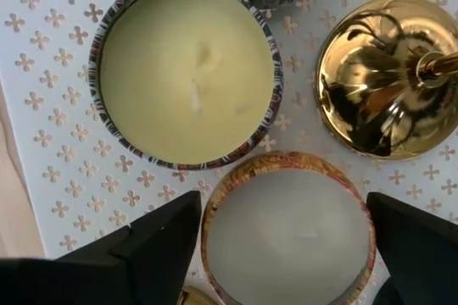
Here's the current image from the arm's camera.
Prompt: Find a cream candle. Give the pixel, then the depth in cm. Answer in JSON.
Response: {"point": [186, 76], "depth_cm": 8.7}

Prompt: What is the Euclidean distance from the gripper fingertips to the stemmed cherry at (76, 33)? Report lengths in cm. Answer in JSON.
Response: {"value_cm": null}

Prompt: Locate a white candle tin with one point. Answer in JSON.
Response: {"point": [287, 225]}

